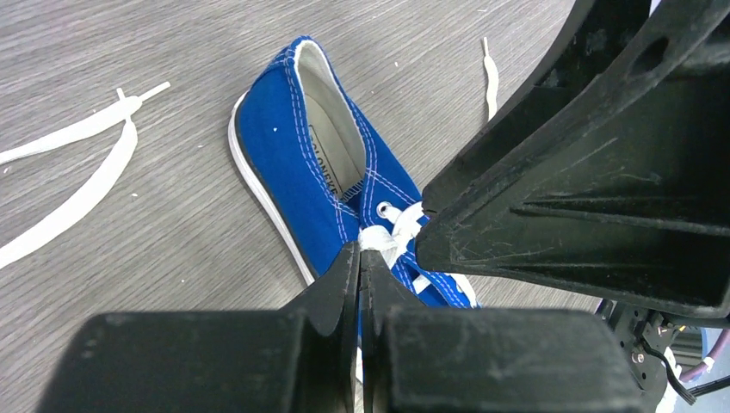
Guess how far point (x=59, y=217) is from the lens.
17.9 centimetres
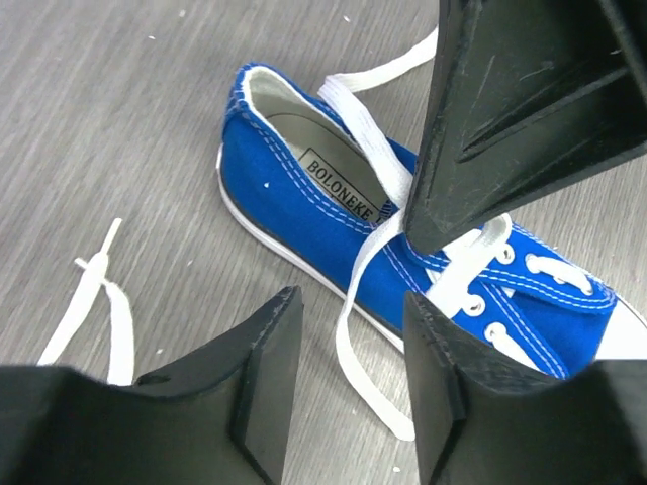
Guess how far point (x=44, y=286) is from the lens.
21.4 centimetres
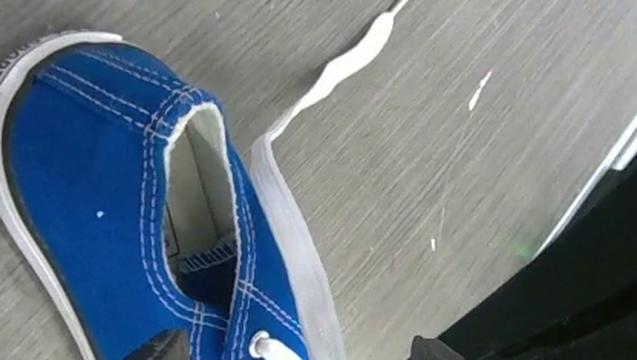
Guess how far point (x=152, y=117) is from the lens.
15.4 centimetres
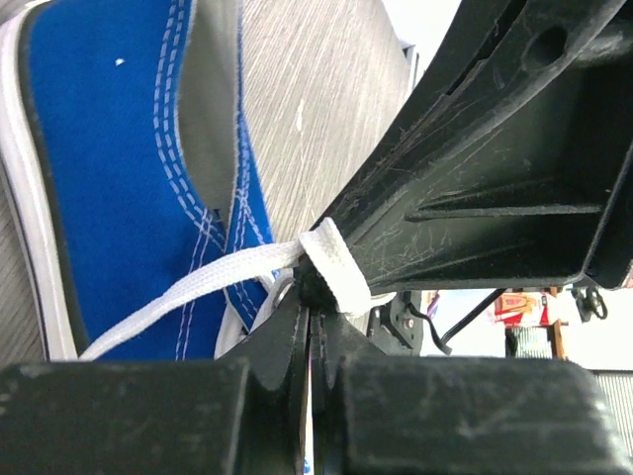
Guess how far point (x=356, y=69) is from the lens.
40.9 centimetres
